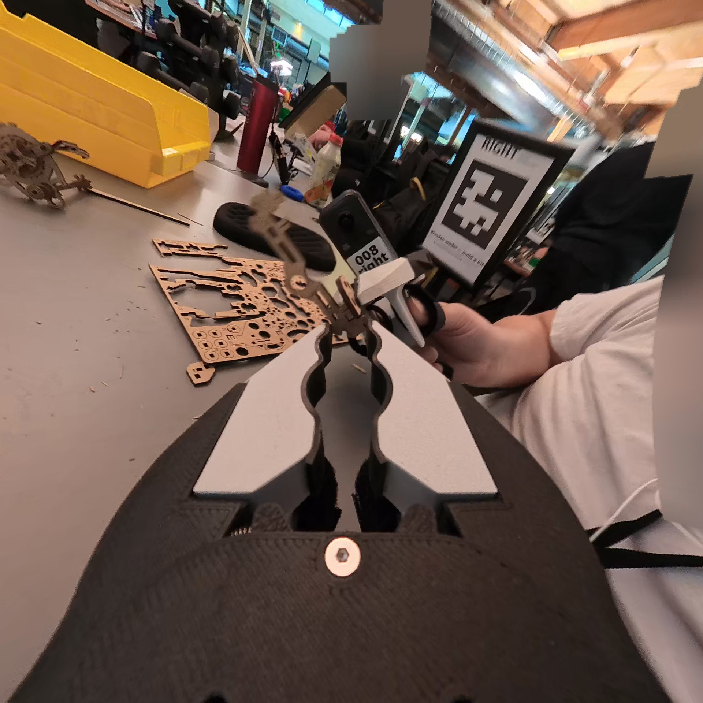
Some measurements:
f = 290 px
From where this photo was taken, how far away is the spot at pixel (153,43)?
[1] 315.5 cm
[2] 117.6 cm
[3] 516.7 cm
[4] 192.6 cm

[1] 315.5 cm

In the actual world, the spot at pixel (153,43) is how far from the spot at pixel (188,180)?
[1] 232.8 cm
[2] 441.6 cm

[2] 441.6 cm

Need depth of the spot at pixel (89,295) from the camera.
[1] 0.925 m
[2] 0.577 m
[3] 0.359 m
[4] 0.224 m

[4] 0.224 m

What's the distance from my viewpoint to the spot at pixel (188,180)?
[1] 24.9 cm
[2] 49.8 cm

[2] 49.8 cm

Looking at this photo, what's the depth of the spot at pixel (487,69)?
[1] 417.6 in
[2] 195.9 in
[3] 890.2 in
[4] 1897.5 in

[2] 195.9 in

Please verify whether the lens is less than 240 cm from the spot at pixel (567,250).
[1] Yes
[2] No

[1] Yes

